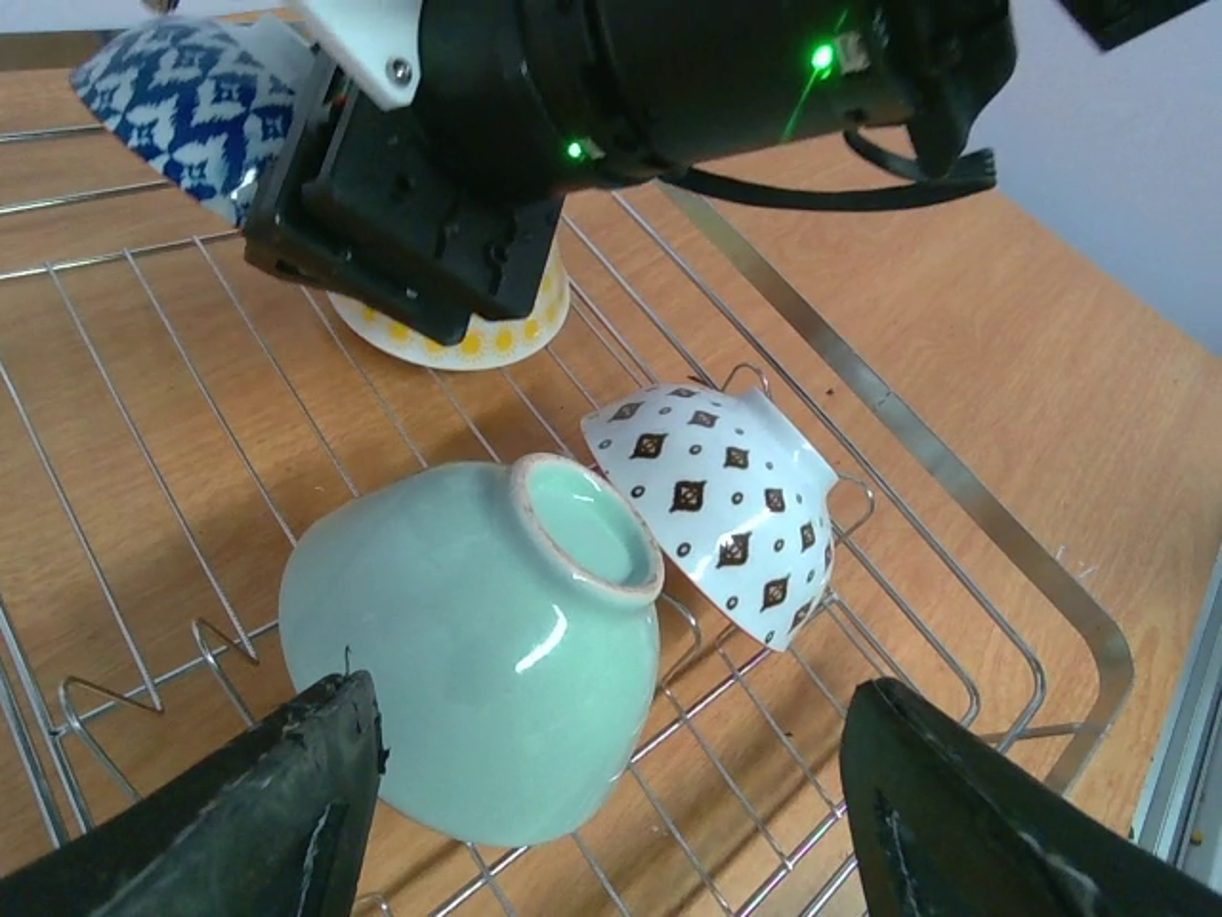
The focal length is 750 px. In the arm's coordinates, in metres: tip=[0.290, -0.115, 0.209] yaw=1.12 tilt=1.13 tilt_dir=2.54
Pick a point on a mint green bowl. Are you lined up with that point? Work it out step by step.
Mint green bowl: at (489, 591)
Going straight down, the gripper lands at: (473, 862)
Gap right in the picture ~ -0.008 m (measured parallel to the ground, though from here the point appears right of the landing spot)
Gap up in the picture ~ 0.053 m
Picture right, in the arm's axes = (cos(yaw), sin(yaw)) = (cos(1.12), sin(1.12)) = (0.436, 0.900)
Picture up, in the arm's axes = (-sin(yaw), cos(yaw)) = (-0.900, 0.436)
Move = gap right * picture right + gap up * picture up = -0.008 * (0.436, 0.900) + 0.053 * (-0.900, 0.436) = (-0.051, 0.016) m
Target = tip + move = (0.290, -0.115) + (-0.051, 0.016) = (0.239, -0.099) m
Length of the move = sqrt((-0.051)**2 + 0.016**2) = 0.053 m
Lined up (within 0.02 m)? 0.053 >= 0.02, so no
